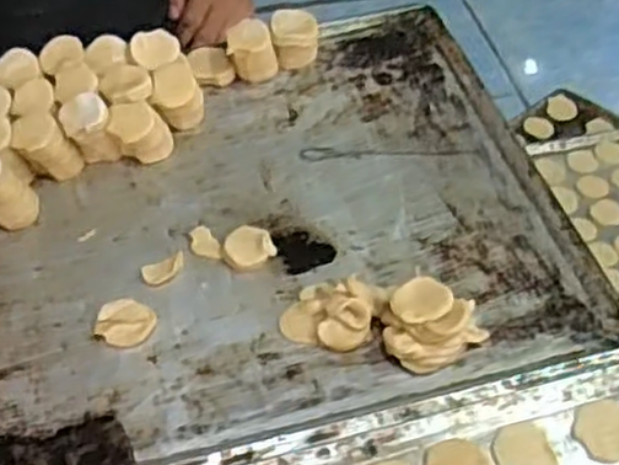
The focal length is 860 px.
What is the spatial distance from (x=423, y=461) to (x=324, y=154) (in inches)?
9.39

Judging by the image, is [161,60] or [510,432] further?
[161,60]

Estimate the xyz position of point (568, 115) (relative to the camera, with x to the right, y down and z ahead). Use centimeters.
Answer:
(28.3, -12.9, 96.2)

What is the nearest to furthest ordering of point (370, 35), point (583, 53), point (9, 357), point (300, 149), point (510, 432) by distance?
1. point (510, 432)
2. point (9, 357)
3. point (300, 149)
4. point (370, 35)
5. point (583, 53)

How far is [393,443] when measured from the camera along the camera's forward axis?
425 mm

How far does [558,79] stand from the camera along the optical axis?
189.5cm

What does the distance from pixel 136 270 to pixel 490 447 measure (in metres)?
0.23

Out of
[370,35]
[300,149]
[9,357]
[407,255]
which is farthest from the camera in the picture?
[370,35]

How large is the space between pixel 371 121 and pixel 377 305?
0.548ft

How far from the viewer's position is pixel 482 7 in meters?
2.04

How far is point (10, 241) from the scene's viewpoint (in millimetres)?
538

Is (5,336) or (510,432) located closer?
(510,432)

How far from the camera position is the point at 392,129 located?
601 millimetres

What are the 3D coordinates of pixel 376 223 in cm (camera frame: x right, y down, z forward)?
(4.2, -0.6, 55.0)

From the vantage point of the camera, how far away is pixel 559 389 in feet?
1.47

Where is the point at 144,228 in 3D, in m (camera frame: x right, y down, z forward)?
(-0.106, -0.003, 0.545)

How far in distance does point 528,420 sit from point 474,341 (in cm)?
6.0

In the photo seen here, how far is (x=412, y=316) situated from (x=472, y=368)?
45 millimetres

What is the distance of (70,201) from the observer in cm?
56.0

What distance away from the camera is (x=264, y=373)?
477 millimetres

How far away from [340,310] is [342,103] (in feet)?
0.63

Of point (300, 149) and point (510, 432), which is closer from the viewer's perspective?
point (510, 432)

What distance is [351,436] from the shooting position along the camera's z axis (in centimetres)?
42.8
